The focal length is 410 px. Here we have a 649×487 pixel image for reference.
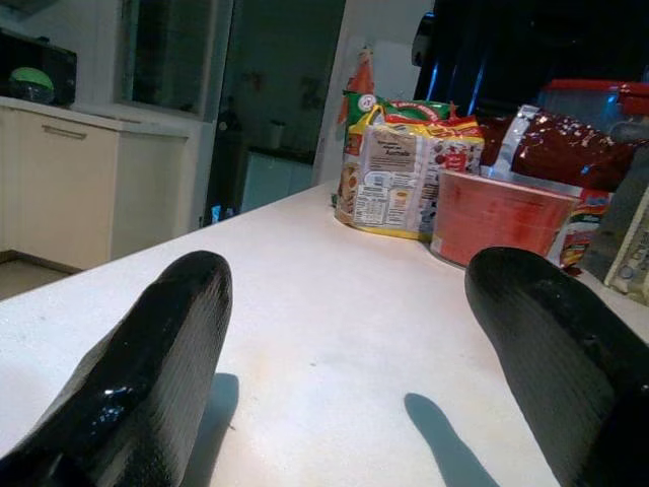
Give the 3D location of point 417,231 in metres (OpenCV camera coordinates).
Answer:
(0.110, -0.007, 0.477)

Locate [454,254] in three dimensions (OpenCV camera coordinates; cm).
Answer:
(12.6, 1.6, 39.0)

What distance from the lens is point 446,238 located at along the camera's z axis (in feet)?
1.30

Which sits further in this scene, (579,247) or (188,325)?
(579,247)

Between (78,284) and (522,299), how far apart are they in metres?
0.19

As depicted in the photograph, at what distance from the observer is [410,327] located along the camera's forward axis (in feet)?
0.73

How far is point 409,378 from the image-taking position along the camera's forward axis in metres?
0.17

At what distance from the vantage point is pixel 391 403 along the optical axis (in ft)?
0.49

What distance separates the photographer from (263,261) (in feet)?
0.93

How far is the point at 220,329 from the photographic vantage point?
9.3 cm

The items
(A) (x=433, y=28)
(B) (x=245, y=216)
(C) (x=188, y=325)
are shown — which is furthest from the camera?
(A) (x=433, y=28)

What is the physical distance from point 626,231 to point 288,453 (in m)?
0.51

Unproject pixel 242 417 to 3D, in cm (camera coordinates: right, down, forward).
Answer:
(-2.5, 5.6, 12.6)

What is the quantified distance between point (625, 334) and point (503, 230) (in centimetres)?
31.7

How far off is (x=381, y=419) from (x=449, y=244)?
282mm

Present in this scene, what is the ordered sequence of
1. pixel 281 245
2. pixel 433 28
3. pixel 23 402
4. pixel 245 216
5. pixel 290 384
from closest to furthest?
pixel 23 402 → pixel 290 384 → pixel 281 245 → pixel 245 216 → pixel 433 28

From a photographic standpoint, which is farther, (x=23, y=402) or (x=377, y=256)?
(x=377, y=256)

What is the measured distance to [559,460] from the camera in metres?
0.07

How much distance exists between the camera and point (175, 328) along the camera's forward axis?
0.07 m

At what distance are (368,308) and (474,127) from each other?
33.6 cm

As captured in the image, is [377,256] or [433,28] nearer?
[377,256]

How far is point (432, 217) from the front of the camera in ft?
1.55

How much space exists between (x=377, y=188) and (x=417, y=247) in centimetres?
7.9
